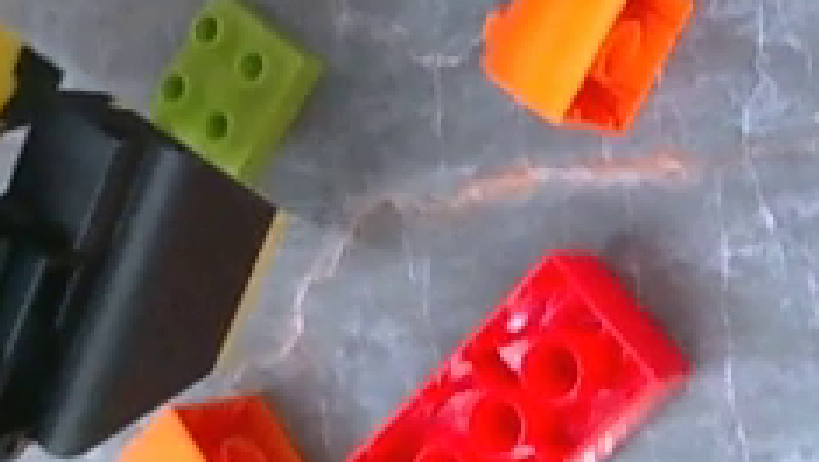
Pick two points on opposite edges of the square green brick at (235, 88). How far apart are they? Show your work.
True size ~ 3.0 cm
Endpoints: (181, 52), (289, 124)
Apparent size = sqrt((289 - 181)**2 + (124 - 52)**2) = 130 px
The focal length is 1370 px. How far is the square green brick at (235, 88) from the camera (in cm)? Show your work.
Depth = focal length * true size / apparent size = 1370 * 3.0 / 130 = 31.6 cm
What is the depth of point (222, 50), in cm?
30.7
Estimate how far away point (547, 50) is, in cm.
25.2
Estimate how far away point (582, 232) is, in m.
0.278
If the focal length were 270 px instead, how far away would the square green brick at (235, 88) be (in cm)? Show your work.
Depth = focal length * true size / apparent size = 270 * 3.0 / 130 = 6.2 cm
